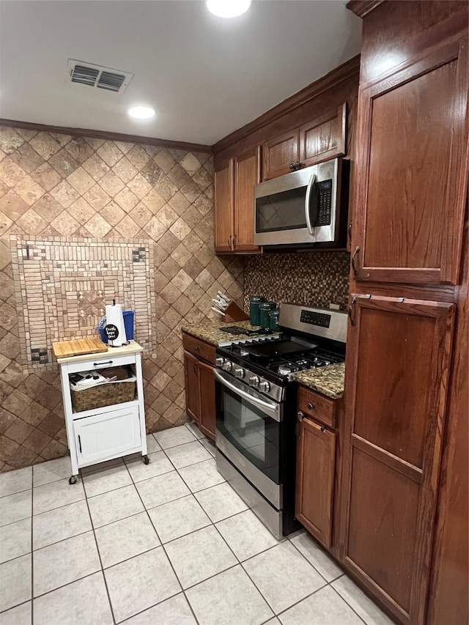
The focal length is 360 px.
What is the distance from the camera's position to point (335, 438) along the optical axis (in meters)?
1.61

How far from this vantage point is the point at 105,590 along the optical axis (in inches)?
65.4

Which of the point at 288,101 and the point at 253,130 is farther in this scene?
the point at 253,130

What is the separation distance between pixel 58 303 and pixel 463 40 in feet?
8.59

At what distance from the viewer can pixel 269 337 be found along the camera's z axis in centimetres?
259

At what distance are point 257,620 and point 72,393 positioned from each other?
64.7 inches

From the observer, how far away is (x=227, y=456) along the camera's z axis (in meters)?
2.39

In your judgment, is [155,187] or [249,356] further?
[155,187]

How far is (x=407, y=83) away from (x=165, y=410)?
279cm

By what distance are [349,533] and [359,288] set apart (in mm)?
1092

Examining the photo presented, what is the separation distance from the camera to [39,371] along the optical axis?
260cm

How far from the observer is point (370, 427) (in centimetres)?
143

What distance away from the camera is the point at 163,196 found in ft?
9.48

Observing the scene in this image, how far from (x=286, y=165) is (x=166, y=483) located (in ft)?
7.26

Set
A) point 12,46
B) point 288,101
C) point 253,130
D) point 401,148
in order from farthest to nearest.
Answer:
point 253,130
point 288,101
point 12,46
point 401,148

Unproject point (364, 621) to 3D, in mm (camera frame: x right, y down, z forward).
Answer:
(546, 1298, 1498)

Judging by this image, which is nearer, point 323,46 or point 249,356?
point 323,46

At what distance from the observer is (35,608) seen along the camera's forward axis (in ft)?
5.18

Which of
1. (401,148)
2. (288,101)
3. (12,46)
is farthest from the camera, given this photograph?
(288,101)

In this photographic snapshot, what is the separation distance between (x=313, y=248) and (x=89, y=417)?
1832 mm

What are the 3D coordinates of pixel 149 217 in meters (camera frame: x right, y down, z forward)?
(-0.68, -0.76, 2.86)

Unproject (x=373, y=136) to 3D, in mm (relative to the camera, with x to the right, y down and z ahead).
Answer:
(517, -655, 1329)

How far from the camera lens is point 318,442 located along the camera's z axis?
67.1 inches
